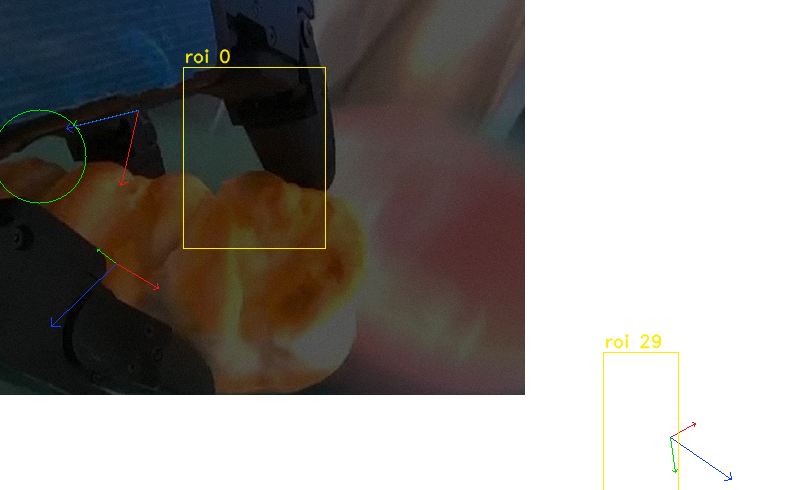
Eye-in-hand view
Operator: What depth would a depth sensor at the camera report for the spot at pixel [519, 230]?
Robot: 35.8 cm.
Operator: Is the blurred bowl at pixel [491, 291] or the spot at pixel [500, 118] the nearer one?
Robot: The blurred bowl at pixel [491, 291].
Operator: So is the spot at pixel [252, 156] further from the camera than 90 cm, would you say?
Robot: Nope.
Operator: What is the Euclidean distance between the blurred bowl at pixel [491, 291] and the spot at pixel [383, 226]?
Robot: 8.4 cm.
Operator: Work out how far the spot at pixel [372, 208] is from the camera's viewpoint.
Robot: 39.5 cm.
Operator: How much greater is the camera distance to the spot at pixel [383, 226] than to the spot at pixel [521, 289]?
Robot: 5.6 cm.
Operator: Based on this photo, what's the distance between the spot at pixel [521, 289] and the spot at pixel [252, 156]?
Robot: 23.7 cm.
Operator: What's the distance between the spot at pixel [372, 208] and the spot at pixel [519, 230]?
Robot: 9.7 cm.
